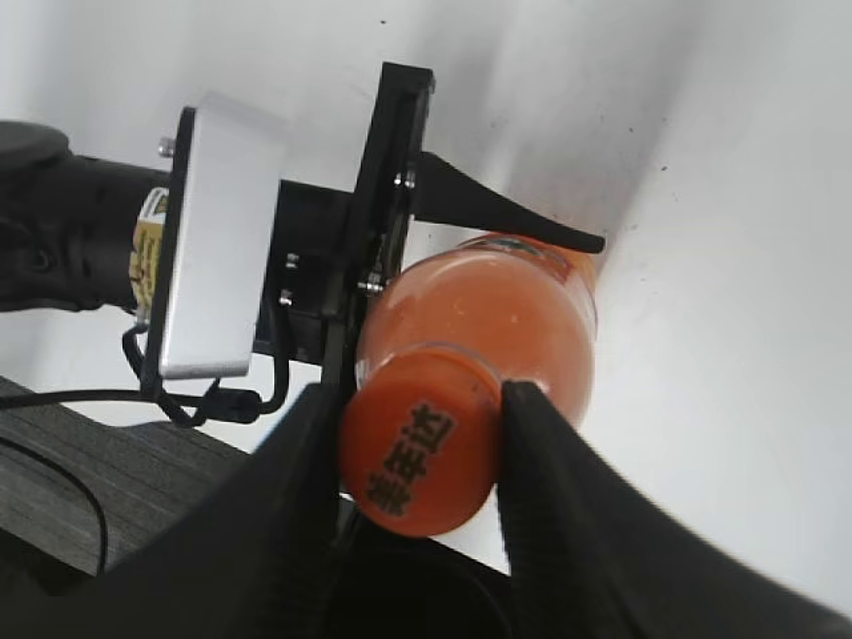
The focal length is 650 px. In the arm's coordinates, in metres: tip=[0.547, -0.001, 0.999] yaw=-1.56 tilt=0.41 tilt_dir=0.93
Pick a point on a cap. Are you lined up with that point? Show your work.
Cap: at (420, 451)
Where the gripper would land: (422, 432)
Offset right in the picture ≈ 0.004 m
Offset up in the picture ≈ 0.003 m
Picture right, in the arm's axes = (cos(yaw), sin(yaw)) = (cos(-1.56), sin(-1.56)) = (0.011, -1.000)
Picture up, in the arm's axes = (-sin(yaw), cos(yaw)) = (1.000, 0.011)
Move = offset right · picture right + offset up · picture up = 0.004 · (0.011, -1.000) + 0.003 · (1.000, 0.011) = (0.003, -0.004) m
New position = tip + move = (0.547, -0.001) + (0.003, -0.004) = (0.550, -0.005) m
Length of the move = √(0.003² + (-0.004)²) = 0.005 m
Lined up (within 0.02 m)? 0.005 < 0.02, so yes
